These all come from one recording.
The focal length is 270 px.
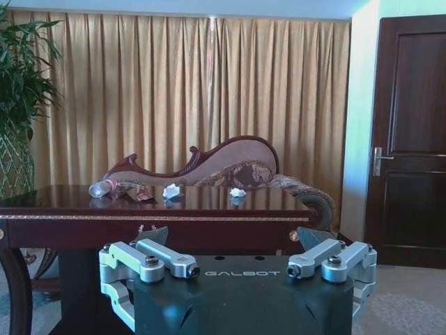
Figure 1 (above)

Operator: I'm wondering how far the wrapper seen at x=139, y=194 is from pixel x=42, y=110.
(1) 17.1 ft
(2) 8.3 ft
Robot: 2
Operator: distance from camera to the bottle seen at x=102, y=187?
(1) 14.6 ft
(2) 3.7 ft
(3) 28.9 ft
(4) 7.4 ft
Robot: 2
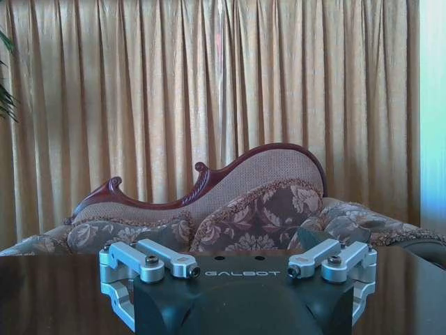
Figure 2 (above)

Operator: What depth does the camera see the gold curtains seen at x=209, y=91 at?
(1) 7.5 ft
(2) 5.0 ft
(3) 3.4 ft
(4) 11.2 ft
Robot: 1
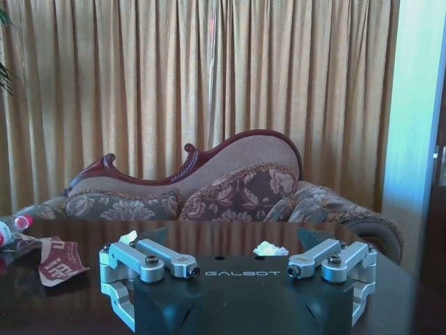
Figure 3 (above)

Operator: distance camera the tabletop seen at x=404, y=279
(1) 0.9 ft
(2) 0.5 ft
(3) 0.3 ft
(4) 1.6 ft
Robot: 4
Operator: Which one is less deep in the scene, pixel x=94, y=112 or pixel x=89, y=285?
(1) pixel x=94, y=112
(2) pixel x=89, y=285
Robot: 2
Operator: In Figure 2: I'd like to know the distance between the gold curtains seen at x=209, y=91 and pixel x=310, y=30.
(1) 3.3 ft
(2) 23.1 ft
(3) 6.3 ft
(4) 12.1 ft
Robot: 1
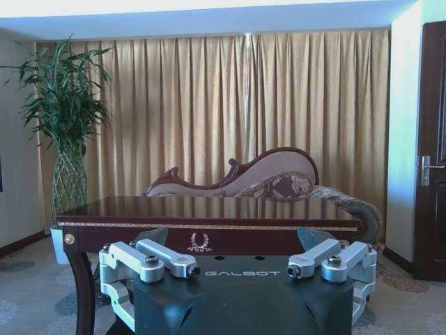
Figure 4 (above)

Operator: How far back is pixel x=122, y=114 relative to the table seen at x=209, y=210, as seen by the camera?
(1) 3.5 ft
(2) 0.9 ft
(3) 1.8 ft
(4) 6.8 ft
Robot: 4
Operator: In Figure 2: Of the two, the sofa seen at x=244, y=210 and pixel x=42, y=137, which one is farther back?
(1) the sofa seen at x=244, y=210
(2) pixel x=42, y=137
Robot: 2
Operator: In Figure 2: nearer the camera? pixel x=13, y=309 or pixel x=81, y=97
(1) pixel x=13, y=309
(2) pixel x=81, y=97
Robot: 1
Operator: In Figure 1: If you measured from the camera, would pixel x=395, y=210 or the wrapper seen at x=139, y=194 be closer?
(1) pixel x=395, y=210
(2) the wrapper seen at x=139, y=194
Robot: 2
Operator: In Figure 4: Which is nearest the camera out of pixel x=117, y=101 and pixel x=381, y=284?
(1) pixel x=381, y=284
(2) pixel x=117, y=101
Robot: 1
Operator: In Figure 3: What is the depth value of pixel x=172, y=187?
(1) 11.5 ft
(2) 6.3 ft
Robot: 2
